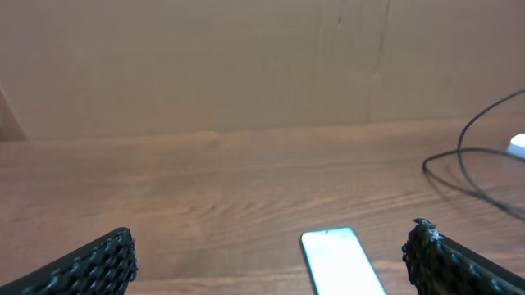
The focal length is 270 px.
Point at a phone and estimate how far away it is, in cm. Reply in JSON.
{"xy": [343, 275], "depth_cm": 31.3}
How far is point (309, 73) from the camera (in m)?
0.590
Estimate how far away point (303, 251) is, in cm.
35.0
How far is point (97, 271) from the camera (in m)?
0.070
